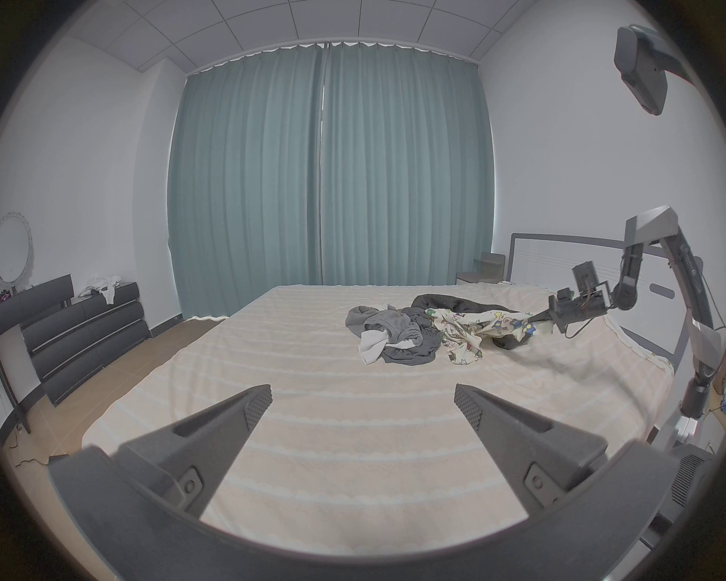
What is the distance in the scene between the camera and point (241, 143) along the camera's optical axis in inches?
52.88

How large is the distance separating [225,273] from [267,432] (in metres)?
1.840

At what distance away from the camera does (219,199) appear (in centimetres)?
147.1

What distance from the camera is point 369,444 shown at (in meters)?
0.295

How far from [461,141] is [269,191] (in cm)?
182.8

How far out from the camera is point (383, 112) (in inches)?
53.08

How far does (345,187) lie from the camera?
59.58 inches

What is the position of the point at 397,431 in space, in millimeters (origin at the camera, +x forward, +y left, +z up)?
(320, -66, -271)

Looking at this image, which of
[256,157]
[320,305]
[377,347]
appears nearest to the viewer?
[377,347]

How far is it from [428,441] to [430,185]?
1.794m

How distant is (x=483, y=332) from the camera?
0.578m

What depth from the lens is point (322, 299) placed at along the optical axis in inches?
44.60

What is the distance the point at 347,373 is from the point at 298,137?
6.004ft

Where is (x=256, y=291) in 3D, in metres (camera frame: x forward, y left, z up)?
(1.725, 1.008, -0.013)

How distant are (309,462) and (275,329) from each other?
0.577 meters

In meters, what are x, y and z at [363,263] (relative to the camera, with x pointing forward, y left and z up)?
(1.689, -0.006, 0.230)

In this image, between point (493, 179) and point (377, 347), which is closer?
point (377, 347)

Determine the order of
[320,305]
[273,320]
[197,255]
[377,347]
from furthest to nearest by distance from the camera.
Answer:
[197,255] → [320,305] → [273,320] → [377,347]

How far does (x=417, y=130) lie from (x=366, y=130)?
1.488 feet

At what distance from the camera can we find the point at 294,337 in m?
0.686

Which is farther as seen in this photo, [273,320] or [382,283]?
[382,283]

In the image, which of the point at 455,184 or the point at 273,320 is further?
the point at 455,184

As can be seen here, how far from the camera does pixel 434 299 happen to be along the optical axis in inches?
29.92
